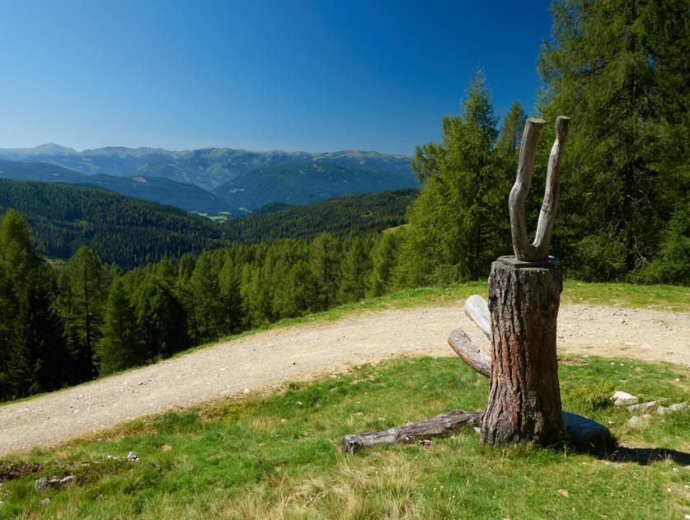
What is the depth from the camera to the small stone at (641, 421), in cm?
593.4
